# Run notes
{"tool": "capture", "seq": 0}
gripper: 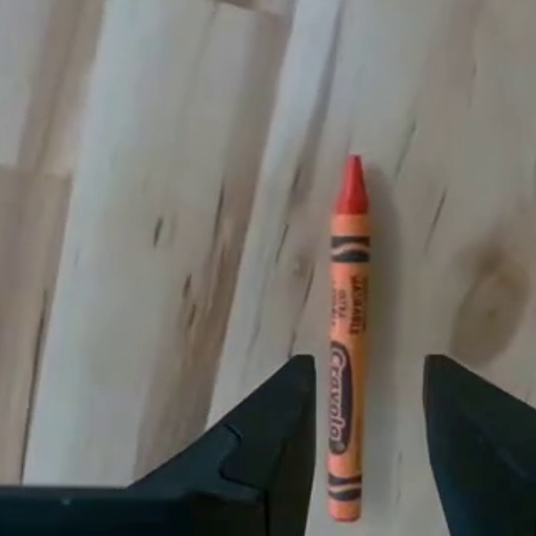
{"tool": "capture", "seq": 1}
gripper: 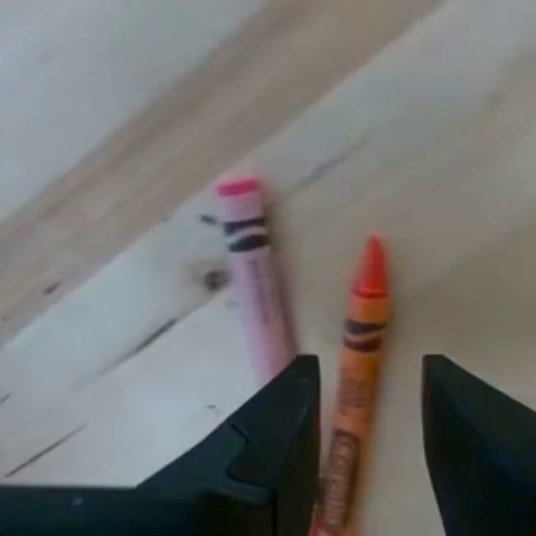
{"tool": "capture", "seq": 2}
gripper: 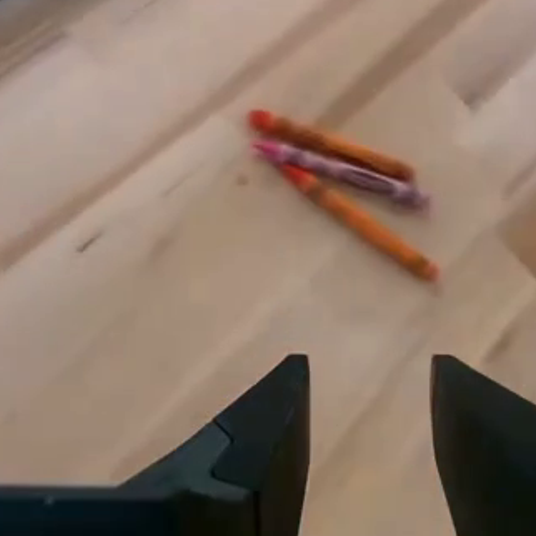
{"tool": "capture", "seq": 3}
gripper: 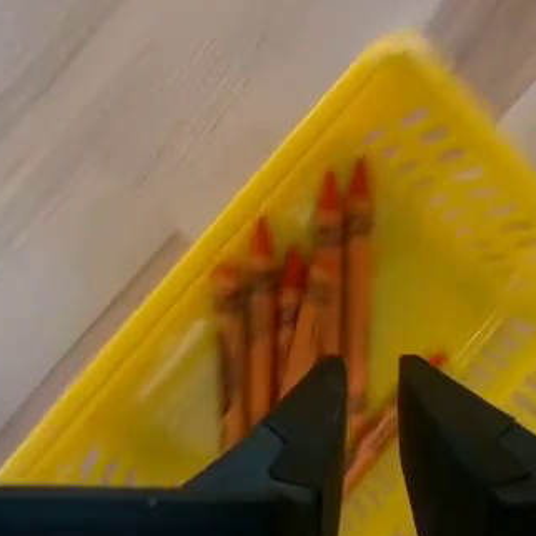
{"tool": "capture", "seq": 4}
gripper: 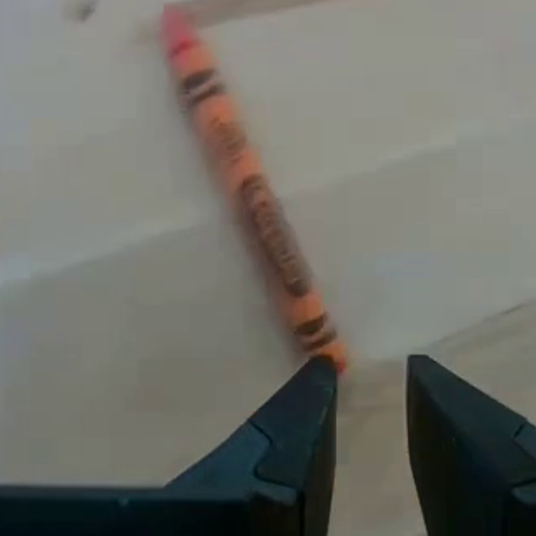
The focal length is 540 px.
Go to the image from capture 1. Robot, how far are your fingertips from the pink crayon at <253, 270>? about 3.5 cm
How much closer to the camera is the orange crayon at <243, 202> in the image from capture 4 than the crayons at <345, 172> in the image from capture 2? 13.7 cm
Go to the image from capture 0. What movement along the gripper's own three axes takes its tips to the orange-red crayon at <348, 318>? left 0.5 cm, up 0.4 cm, forward 2.5 cm
